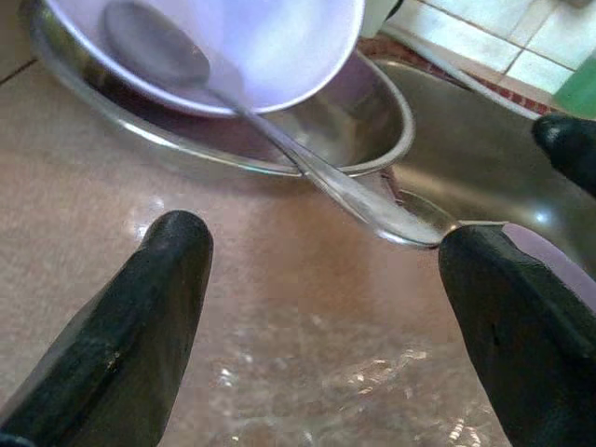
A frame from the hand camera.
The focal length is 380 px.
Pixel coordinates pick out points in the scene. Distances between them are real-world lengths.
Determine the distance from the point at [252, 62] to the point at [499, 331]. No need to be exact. roughly 18 cm
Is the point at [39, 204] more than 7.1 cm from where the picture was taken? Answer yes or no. yes
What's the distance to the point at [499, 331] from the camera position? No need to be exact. The point at [499, 331] sits about 8 cm away.
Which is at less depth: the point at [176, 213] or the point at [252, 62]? Should be the point at [176, 213].
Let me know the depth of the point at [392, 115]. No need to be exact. Roughly 20 cm.
